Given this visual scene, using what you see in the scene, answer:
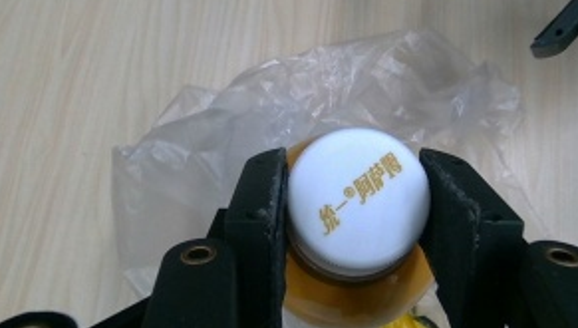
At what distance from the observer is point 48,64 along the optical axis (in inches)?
13.87

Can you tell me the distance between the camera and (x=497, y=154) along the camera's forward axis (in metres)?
0.294

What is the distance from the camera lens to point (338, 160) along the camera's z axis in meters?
0.096

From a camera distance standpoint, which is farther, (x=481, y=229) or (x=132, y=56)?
(x=132, y=56)

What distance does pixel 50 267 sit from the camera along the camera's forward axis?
0.304m

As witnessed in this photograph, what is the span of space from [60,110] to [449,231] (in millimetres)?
333

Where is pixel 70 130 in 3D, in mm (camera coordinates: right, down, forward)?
(-164, -26, 334)

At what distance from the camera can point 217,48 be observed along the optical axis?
342mm

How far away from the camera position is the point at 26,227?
31.5 centimetres

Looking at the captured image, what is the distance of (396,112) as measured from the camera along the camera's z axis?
308 millimetres

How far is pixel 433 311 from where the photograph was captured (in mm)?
265

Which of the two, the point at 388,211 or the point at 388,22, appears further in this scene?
the point at 388,22

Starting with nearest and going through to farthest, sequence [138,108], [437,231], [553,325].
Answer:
[553,325] → [437,231] → [138,108]

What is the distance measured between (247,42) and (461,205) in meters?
0.289

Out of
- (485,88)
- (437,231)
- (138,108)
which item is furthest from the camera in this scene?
(138,108)

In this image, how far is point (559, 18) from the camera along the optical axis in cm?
18.0

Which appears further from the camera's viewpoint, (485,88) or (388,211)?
(485,88)

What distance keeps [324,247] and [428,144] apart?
0.229 meters

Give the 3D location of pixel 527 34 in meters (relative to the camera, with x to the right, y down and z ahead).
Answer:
(0.185, -0.100, 0.320)

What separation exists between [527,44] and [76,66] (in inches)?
13.87

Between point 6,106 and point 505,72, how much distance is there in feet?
1.256

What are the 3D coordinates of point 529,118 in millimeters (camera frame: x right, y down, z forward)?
(175, -33, 301)

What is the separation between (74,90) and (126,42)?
5.4 cm
